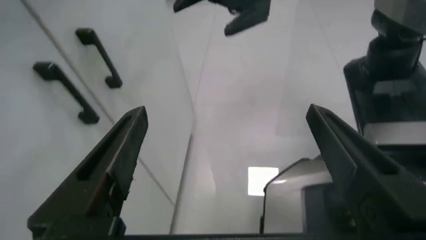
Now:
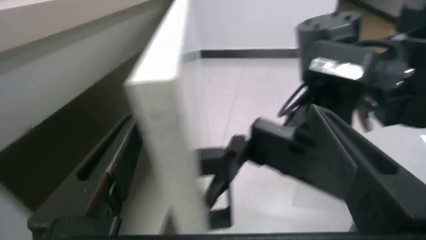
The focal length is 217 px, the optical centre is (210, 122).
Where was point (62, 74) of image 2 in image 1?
out of view
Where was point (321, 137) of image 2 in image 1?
on the gripper
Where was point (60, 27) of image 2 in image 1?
out of view
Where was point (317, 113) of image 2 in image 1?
on the gripper
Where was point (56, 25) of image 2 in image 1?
out of view
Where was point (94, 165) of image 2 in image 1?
on the gripper
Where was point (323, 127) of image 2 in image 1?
on the gripper
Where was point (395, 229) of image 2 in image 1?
on the gripper
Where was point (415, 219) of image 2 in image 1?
on the gripper
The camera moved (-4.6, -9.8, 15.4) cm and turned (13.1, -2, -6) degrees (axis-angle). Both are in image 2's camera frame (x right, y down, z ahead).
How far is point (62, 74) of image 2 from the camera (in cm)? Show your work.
Match in image 1: out of view, so can't triangulate
Depth ≈ 16.8 cm
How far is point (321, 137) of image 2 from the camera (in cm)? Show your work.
Match in image 1: it moves with the camera, so can't triangulate
Depth ≈ 10.6 cm
